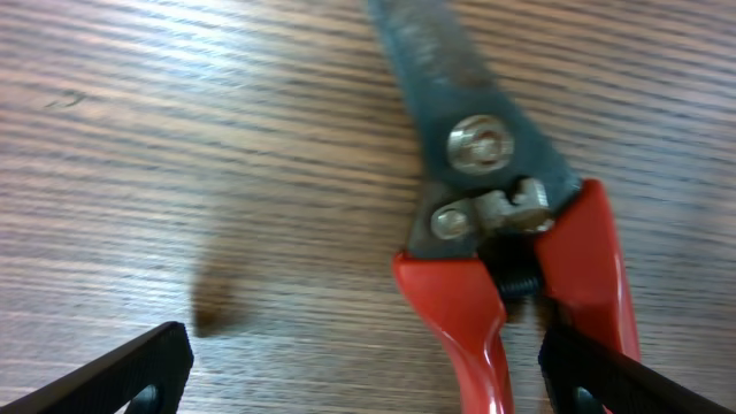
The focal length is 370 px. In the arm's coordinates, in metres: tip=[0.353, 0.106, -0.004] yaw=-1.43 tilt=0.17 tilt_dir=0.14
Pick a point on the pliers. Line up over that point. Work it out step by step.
Pliers: at (512, 235)
Spot straight below the gripper: (365, 320)
Gap right in the picture ≈ 0.036 m
Gap up in the picture ≈ 0.028 m
Picture right, in the arm's axes = (cos(yaw), sin(yaw)) = (cos(-1.43), sin(-1.43)) = (0.140, -0.990)
Picture up, in the arm's axes = (-sin(yaw), cos(yaw)) = (0.990, 0.140)
Move = gap right * picture right + gap up * picture up = 0.036 * (0.140, -0.990) + 0.028 * (0.990, 0.140) = (0.033, -0.032) m
Goal = tip + move = (0.353, 0.106) + (0.033, -0.032) = (0.386, 0.074) m
Length of the move = sqrt(0.033^2 + (-0.032)^2) = 0.046 m
Lined up before moving (within 0.02 m)? 0.046 >= 0.02, so no
